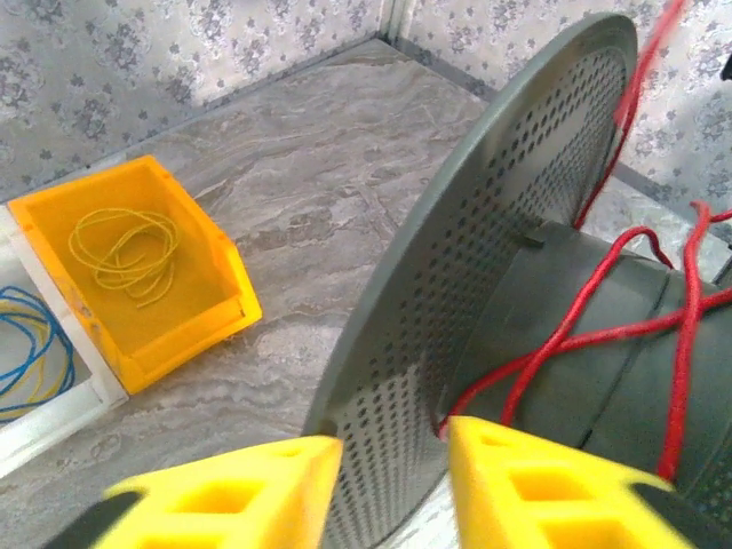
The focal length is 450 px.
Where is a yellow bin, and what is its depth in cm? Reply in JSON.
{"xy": [220, 283], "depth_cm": 41.5}
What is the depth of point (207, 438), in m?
0.354
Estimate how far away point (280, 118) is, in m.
0.605
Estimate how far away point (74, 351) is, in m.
0.359
